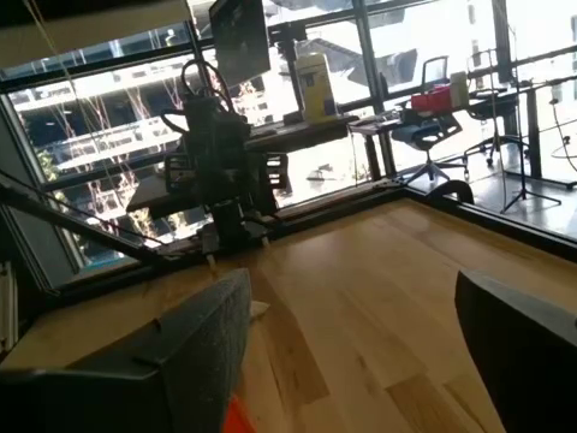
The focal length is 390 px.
The point at (321, 31) lies at roughly 3.4 m from the camera.
The point at (417, 144) appears at a camera distance of 3.0 m.
The camera sees the point at (279, 185) at a depth of 0.7 m.
The depth of the point at (429, 367) is 0.3 m.
The point at (3, 84) sits 2.9 m from the camera.
The camera is separated from the point at (374, 57) by 3.4 m.
The distance between the lens and the point at (492, 247) is 0.5 m.
